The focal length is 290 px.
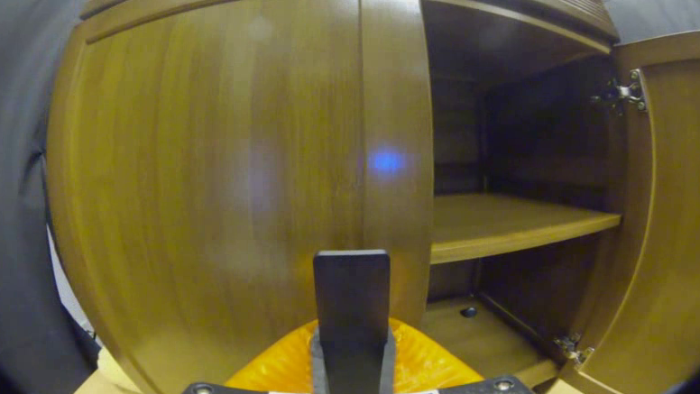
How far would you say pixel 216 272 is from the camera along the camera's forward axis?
0.149 meters

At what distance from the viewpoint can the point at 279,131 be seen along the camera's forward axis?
0.134 metres

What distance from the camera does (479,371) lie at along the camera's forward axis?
0.352 m

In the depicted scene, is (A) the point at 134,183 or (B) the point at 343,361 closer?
(B) the point at 343,361

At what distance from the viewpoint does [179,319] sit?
6.16 inches

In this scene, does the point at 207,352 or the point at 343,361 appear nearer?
the point at 343,361

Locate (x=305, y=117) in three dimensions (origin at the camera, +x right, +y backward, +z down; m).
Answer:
(-0.022, -0.133, -0.043)

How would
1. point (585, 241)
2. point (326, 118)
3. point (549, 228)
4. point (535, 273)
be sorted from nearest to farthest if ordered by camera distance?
point (326, 118), point (549, 228), point (585, 241), point (535, 273)

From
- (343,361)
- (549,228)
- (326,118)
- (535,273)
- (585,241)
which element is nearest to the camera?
(343,361)

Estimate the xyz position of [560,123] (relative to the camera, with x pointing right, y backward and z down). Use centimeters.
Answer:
(30.7, -32.5, -11.4)

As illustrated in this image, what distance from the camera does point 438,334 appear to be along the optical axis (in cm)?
48.6

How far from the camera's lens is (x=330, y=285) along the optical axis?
4.51 inches

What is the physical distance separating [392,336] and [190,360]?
0.539 feet

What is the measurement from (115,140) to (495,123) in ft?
1.969

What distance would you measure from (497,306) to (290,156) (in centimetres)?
58.7

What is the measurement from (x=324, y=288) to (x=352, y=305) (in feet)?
0.047

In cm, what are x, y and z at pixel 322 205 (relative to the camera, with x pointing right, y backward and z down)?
(-1.3, -13.9, 0.5)

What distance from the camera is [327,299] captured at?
0.376ft

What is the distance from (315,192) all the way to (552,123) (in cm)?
40.1

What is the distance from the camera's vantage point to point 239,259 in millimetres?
146

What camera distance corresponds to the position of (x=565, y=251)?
0.329 metres

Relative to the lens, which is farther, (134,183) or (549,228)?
(549,228)

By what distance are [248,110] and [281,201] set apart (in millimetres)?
55
